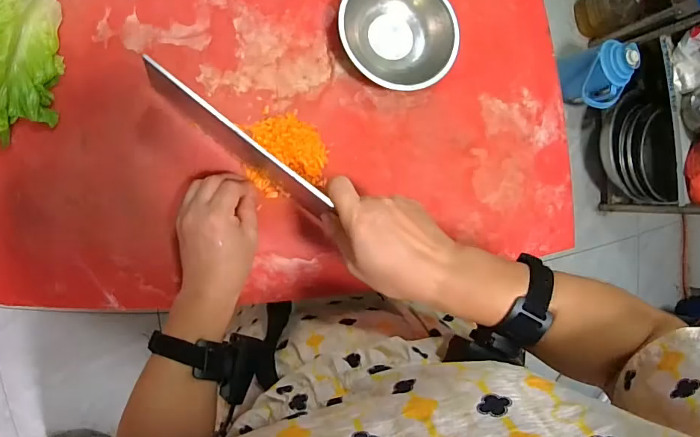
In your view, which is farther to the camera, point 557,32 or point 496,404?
point 557,32

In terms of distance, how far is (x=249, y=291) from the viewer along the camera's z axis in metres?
0.477

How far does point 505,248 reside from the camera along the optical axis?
542 millimetres

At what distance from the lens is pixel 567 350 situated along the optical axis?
1.051 feet

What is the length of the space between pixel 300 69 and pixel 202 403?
1.148 ft

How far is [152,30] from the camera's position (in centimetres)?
43.1

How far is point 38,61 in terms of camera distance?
0.381 m

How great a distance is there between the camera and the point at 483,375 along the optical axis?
10.26 inches

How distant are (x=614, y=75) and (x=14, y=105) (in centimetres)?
142.9

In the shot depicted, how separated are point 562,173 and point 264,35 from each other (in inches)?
16.14

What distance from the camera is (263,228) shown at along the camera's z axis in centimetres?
47.6

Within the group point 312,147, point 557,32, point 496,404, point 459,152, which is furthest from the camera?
point 557,32

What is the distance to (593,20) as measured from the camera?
1.377 m

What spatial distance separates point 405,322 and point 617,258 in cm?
146.9

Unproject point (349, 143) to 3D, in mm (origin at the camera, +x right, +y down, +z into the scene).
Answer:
(0, -80, 490)

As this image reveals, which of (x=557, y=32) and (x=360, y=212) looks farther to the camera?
(x=557, y=32)

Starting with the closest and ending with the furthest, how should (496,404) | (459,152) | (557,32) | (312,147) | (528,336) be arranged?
(496,404)
(528,336)
(312,147)
(459,152)
(557,32)

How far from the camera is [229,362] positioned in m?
0.410

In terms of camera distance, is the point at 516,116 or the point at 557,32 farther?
the point at 557,32

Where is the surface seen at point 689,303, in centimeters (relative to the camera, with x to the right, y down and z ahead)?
(161.0, 50.1, 173.5)

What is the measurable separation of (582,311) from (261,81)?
1.250ft

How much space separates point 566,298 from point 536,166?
265 mm

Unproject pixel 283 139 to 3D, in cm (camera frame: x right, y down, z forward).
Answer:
(-6.7, -7.9, 45.9)
